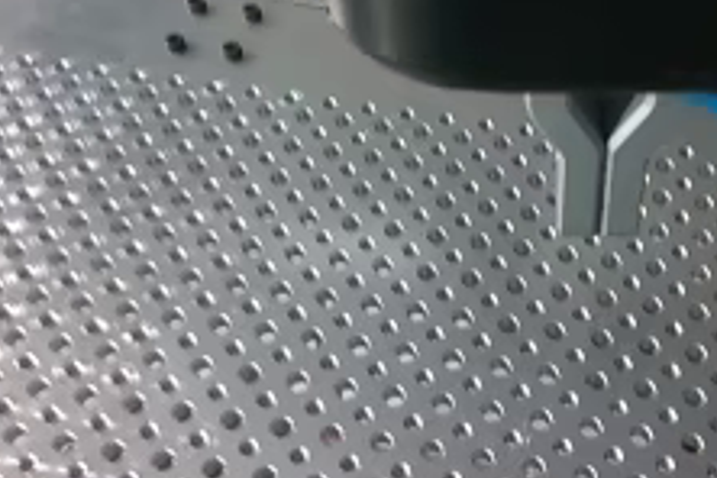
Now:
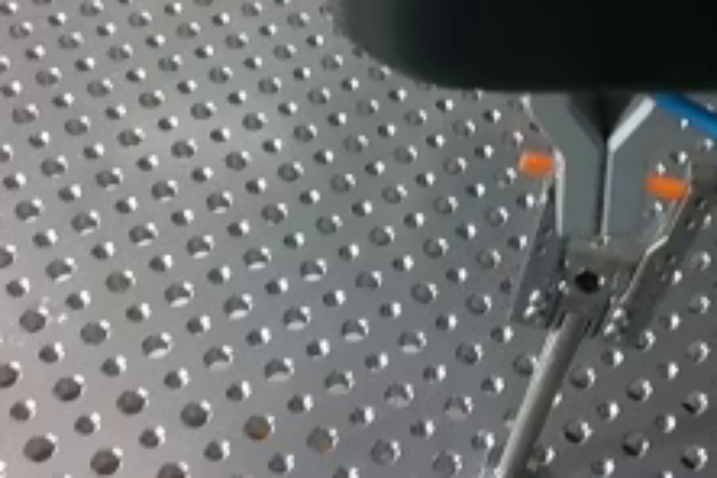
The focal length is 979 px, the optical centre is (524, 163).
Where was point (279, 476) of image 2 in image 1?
out of view
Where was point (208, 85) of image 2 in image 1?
[470, 253]
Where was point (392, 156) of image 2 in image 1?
[640, 308]
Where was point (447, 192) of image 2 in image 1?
[695, 340]
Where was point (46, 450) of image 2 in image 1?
out of view
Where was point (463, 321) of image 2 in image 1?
out of view
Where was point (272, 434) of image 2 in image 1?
out of view
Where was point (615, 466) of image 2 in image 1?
out of view
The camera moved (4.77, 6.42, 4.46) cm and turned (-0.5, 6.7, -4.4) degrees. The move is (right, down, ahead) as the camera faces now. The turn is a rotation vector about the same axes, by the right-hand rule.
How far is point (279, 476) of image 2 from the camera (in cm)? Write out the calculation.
Same point in image 1: out of view, so can't triangulate
Depth by eye ≈ 30.2 cm
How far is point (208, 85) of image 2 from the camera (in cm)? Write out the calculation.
Same point in image 1: (470, 253)
Lens distortion: small
Corrected for the turn = (470, 253) rotated by (0.5, -6.7, 4.4) degrees = (348, 237)
Disparity in y = 237 − 85 = 152 px
Pixels from centre = 237 − 163 = 74 px
Depth = (focal length × move down − pixels from centre × move ahead) / disparity = (979 × 6.42 − 74 × 4.46) / 152 = (6285.18 − 330.04) / 152 = 5955.14 / 152 = 39.2 cm
